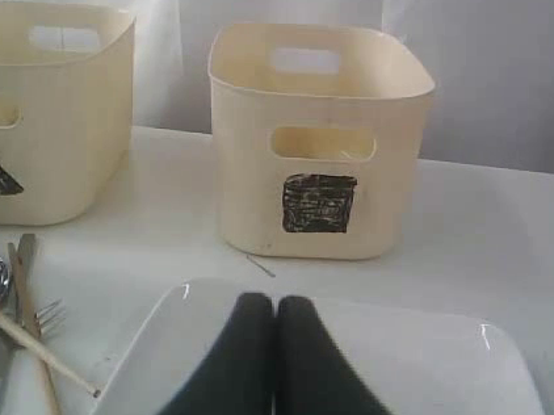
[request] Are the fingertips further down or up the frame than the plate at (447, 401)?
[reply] In the frame, the fingertips appear further up.
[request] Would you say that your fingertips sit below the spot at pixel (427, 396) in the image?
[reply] No.
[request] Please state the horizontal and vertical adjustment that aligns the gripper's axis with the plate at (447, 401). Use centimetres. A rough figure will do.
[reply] Move 11 cm to the right and 20 cm down.
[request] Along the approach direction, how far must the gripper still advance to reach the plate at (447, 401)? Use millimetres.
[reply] Around 221 mm to go.
